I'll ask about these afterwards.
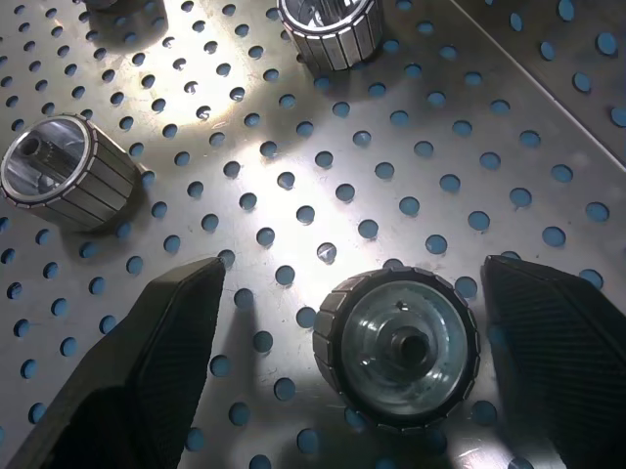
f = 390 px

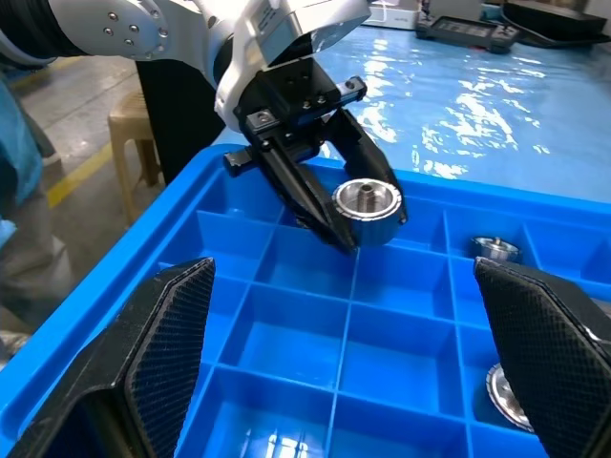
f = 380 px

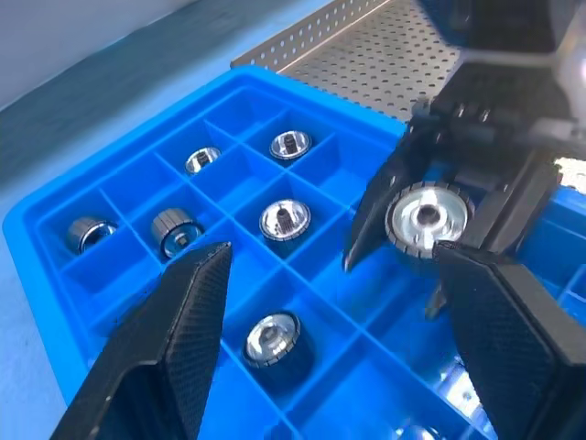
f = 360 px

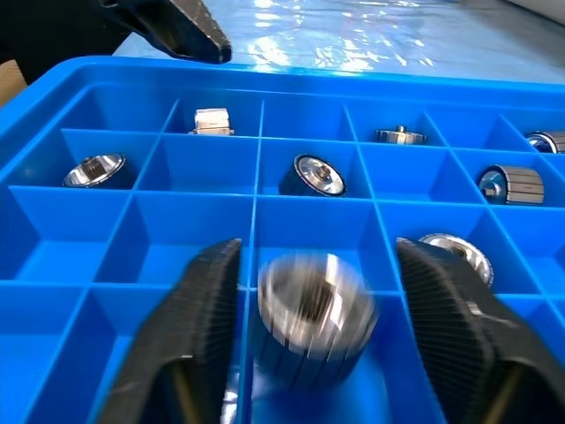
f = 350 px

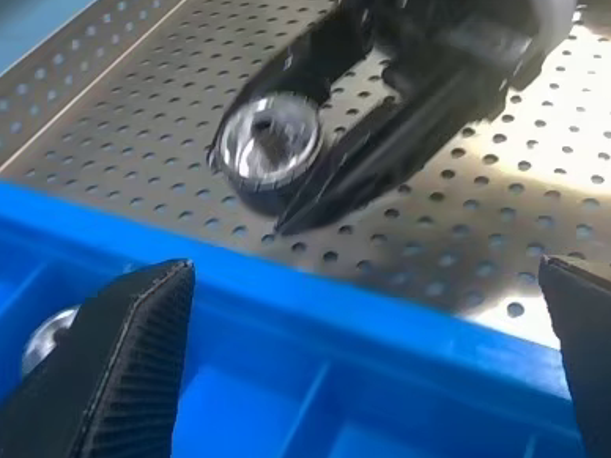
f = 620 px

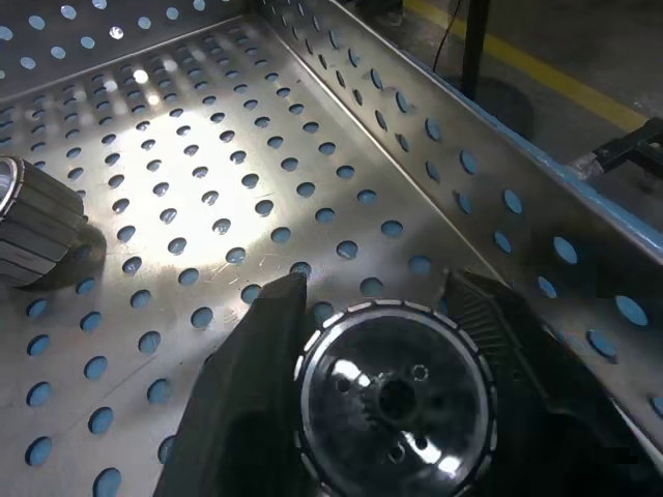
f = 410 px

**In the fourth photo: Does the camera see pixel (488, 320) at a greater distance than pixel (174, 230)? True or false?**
False.

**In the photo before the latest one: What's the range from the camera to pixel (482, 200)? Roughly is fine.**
About 260 millimetres.

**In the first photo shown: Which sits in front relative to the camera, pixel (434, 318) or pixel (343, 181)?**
Pixel (434, 318) is in front.

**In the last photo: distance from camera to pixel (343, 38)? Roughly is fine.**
That's 149 millimetres.

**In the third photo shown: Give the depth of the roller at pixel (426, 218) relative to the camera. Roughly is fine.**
Around 152 millimetres.

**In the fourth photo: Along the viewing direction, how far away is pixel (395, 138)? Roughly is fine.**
Close to 208 millimetres.

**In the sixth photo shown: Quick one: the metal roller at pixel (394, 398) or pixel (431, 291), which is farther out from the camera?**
I'd go with pixel (431, 291).

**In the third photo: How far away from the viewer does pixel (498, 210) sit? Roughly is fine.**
About 141 millimetres from the camera.

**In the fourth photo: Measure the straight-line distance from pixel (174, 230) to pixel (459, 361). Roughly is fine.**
Roughly 127 millimetres in a straight line.

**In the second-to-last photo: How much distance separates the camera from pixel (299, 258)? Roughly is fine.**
About 253 millimetres from the camera.

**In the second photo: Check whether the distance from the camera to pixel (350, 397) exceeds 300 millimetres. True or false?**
False.

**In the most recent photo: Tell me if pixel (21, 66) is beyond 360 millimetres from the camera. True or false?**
False.

